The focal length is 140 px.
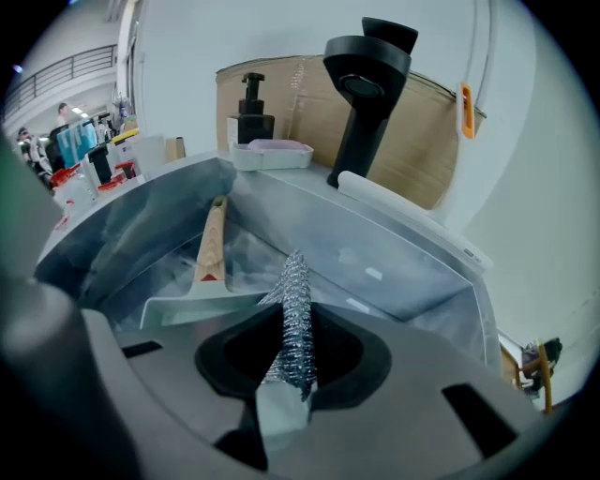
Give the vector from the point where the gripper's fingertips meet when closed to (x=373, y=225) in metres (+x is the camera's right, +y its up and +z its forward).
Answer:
(0.086, 0.063, 0.032)

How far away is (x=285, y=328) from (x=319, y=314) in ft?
0.08

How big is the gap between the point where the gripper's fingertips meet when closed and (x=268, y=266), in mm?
129

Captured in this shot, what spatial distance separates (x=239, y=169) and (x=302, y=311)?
0.18 meters

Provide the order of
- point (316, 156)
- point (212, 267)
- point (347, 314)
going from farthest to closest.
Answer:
point (316, 156)
point (212, 267)
point (347, 314)

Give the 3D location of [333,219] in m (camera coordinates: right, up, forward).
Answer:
(0.040, 0.018, 0.160)

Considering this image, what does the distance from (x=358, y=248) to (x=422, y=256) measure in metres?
0.07

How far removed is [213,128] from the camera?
37.1 centimetres

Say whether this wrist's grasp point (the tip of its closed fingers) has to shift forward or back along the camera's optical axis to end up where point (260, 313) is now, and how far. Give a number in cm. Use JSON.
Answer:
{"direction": "back", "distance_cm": 2.3}

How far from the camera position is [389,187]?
21.6 cm

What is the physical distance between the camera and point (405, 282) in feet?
0.49

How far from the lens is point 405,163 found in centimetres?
18.3

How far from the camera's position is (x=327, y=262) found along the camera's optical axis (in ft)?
0.67

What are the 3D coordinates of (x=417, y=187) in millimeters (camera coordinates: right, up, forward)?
(199, 79, 190)

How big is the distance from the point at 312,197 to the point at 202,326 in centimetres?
15.0

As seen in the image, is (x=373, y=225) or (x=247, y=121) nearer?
(x=373, y=225)

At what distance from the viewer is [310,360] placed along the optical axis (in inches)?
2.72

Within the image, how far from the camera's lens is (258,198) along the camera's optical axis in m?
0.20

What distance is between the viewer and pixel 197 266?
6.10 inches

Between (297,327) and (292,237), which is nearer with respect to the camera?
(297,327)

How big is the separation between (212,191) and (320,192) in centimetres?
19.7

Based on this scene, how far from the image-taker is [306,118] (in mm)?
225

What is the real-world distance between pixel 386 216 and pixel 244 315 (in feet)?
0.53

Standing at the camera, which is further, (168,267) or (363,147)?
(168,267)

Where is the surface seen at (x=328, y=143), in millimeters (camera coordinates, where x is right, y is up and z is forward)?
(55, 169, 233)

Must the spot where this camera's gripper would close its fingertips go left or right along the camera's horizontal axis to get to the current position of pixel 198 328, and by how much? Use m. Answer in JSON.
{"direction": "left", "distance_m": 0.041}

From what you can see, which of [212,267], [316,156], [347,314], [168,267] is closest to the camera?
[347,314]
